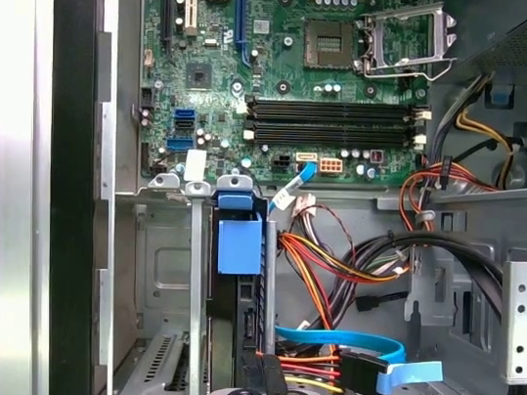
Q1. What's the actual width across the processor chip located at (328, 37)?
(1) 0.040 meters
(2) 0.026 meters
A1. (1)

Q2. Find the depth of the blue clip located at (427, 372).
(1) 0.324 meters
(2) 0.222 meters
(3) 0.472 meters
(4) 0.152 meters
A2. (4)

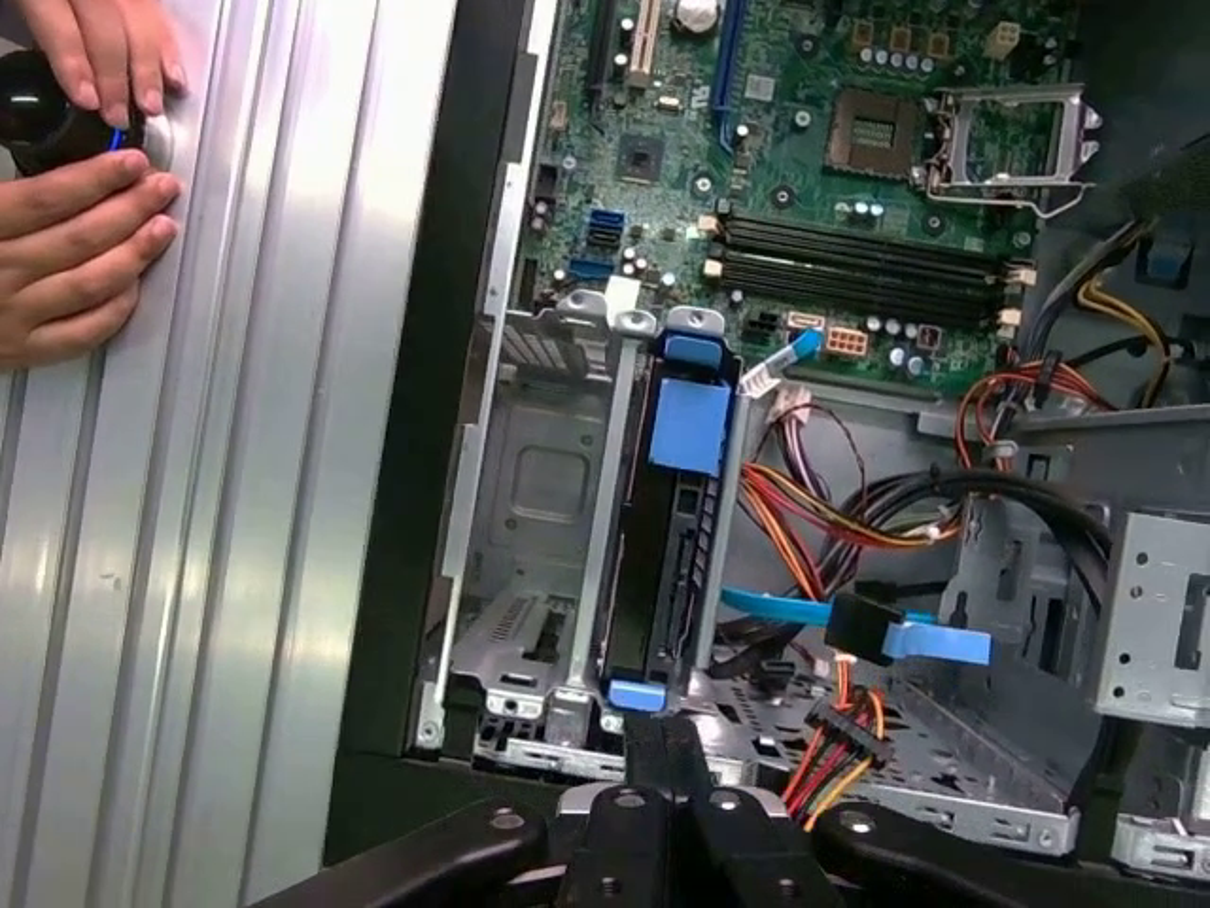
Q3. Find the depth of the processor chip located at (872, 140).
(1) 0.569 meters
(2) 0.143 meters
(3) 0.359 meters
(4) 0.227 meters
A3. (3)

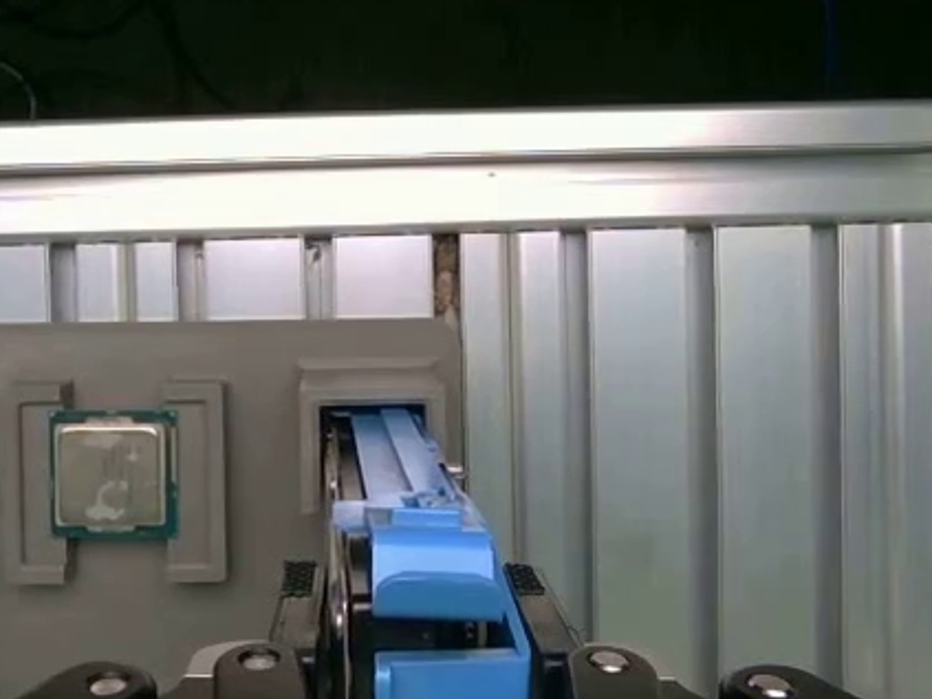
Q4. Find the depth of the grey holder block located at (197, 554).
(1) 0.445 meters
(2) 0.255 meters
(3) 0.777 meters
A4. (2)

